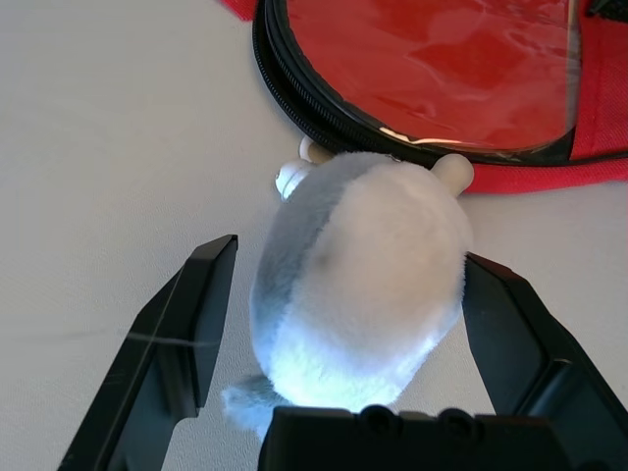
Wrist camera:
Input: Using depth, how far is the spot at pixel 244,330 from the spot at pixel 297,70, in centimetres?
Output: 12.6cm.
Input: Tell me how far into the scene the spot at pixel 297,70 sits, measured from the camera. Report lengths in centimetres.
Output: 18.9cm.
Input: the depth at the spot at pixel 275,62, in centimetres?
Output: 20.1cm.
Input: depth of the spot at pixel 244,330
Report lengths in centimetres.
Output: 17.1cm.
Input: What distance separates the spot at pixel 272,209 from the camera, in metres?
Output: 0.186m.
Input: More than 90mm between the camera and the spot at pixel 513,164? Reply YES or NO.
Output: YES.
